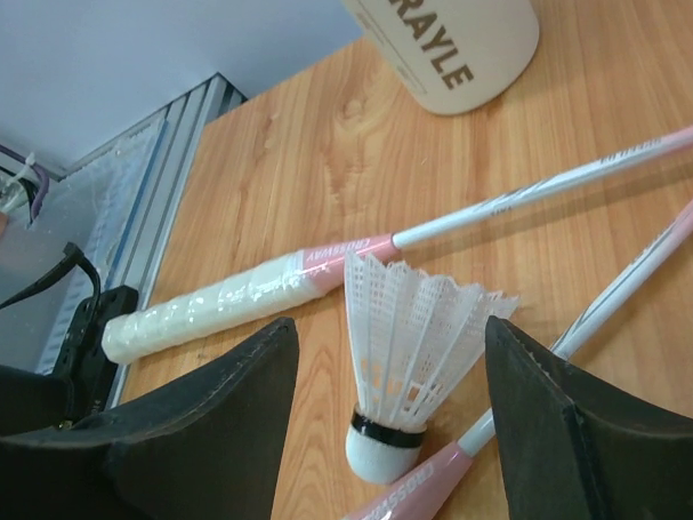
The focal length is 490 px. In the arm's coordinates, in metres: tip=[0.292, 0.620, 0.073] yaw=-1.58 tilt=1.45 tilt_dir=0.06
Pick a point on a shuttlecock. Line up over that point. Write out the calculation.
Shuttlecock: at (416, 314)
Spot straight below the gripper: (401, 350)
Offset right in the picture ≈ 0.007 m
Offset up in the picture ≈ 0.010 m
Picture right, in the arm's axes = (cos(yaw), sin(yaw)) = (cos(-1.58), sin(-1.58)) = (-0.009, -1.000)
Picture up, in the arm's axes = (-sin(yaw), cos(yaw)) = (1.000, -0.009)
Move = offset right × picture right + offset up × picture up = 0.007 × (-0.009, -1.000) + 0.010 × (1.000, -0.009) = (0.010, -0.007) m
Goal = tip + move = (0.292, 0.620) + (0.010, -0.007) = (0.302, 0.613) m
Distance to move = √(0.010² + (-0.007)²) = 0.012 m
Lined up already (within 0.02 m)? 0.012 < 0.02, so yes
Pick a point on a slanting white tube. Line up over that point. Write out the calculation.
Slanting white tube: at (271, 288)
Spot straight below the gripper: (401, 350)
Offset right in the picture ≈ -0.079 m
Offset up in the picture ≈ 0.053 m
Picture right, in the arm's axes = (cos(yaw), sin(yaw)) = (cos(-1.58), sin(-1.58)) = (-0.009, -1.000)
Picture up, in the arm's axes = (-sin(yaw), cos(yaw)) = (1.000, -0.009)
Move = offset right × picture right + offset up × picture up = -0.079 × (-0.009, -1.000) + 0.053 × (1.000, -0.009) = (0.054, 0.079) m
Goal = tip + move = (0.292, 0.620) + (0.054, 0.079) = (0.346, 0.699) m
Distance to move = √(0.054² + 0.079²) = 0.096 m
Lined up already (within 0.02 m)? 0.096 ≥ 0.02, so no
